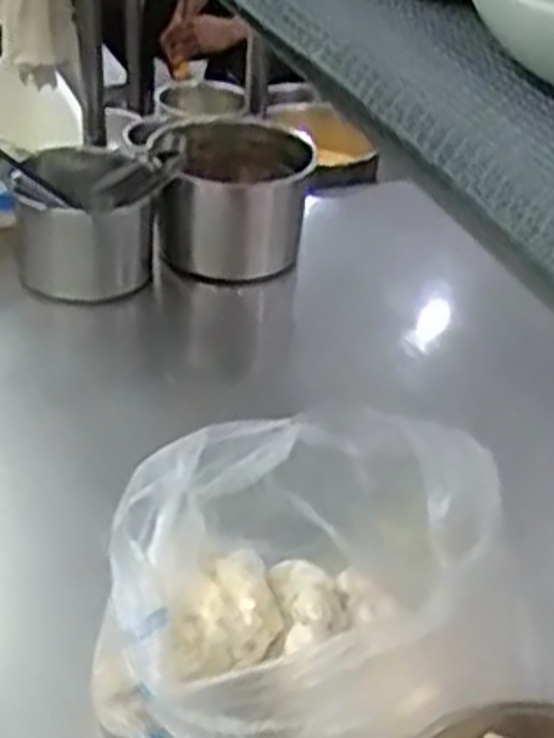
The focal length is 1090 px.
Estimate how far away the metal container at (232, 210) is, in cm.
114.9
